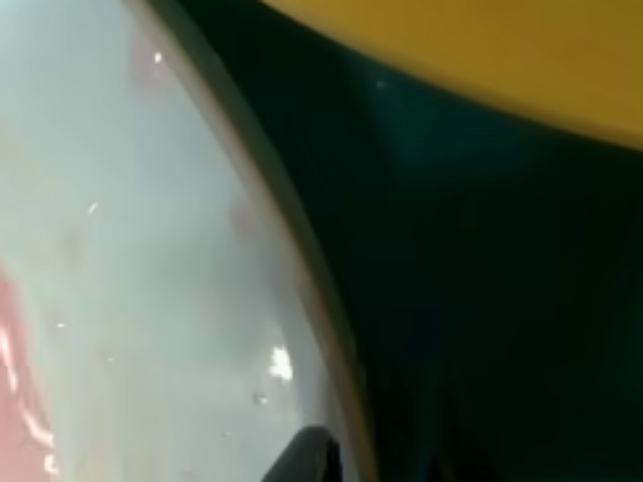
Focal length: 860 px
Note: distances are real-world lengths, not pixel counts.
Now find how far point (x=415, y=404) is from point (x=599, y=430).
2.1 cm.
From the viewpoint of this shot, is point (x=415, y=404) under 5 cm away?
No.
Distance between point (x=238, y=425) and point (x=565, y=383) please
3.7 cm.
What's the depth of point (x=88, y=251) in this frame?
9.9 cm.
Checking: how far is point (x=93, y=167) from my camera right now?
9.5 cm.
What distance separates point (x=565, y=383) from the camera?
9.3 cm.
How far does point (x=283, y=127) lie from the point of view of this shot?
9.0 cm.
Calculate the distance from point (x=93, y=167) to point (x=283, y=127).
2.2 cm.
